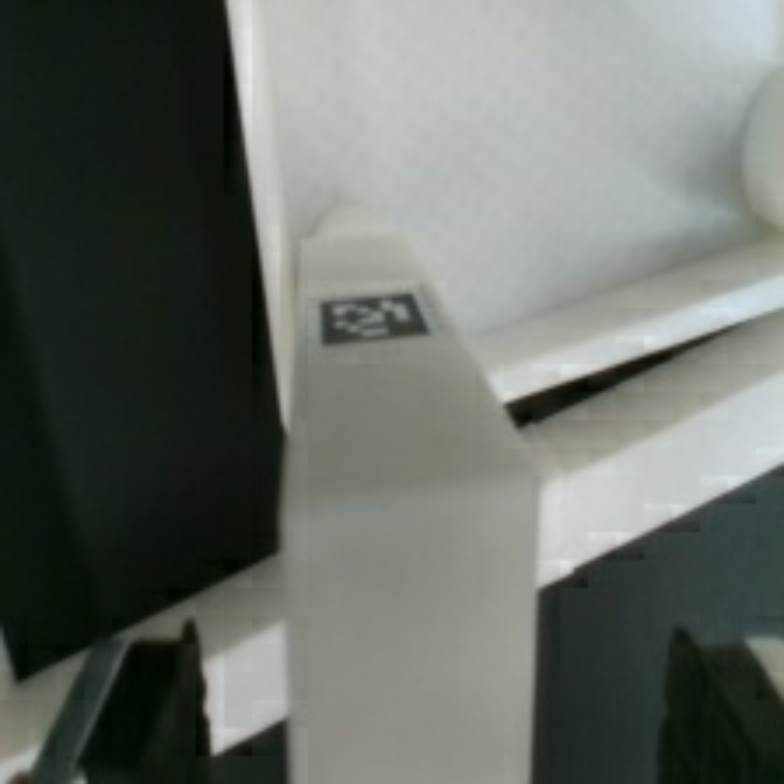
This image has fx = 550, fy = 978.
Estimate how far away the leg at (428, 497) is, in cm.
6.7
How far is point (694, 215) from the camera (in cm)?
20.8
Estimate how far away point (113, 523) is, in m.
0.20
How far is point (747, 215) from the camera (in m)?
0.21
